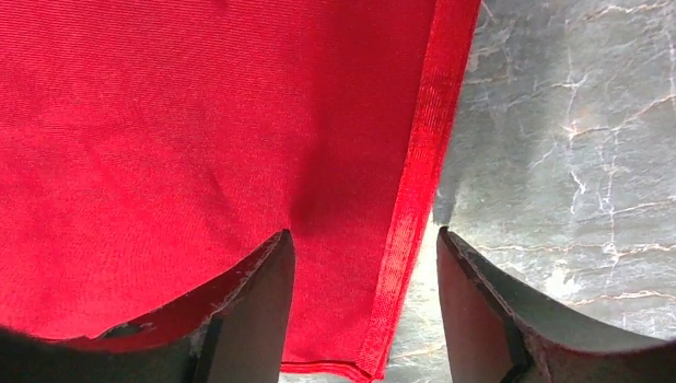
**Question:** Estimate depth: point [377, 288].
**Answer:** Approximately 17.8 cm.

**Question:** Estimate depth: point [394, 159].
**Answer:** About 13.5 cm from the camera.

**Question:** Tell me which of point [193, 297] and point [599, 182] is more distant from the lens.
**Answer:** It's point [599, 182].

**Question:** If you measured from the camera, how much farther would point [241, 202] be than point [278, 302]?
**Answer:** It's 2.8 cm deeper.

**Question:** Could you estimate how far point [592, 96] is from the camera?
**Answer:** Its depth is about 11.6 cm.

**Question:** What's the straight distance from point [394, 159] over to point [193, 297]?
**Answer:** Around 6.7 cm.

